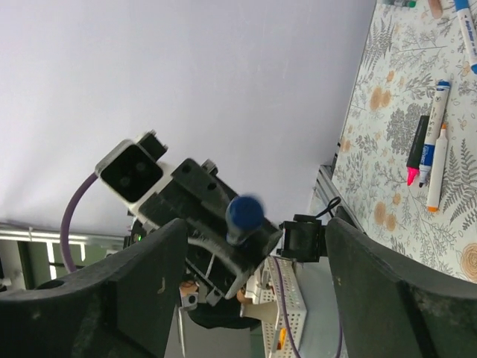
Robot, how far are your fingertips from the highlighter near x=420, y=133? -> 0.375 m
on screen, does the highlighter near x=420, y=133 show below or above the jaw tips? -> above
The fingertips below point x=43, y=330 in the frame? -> no
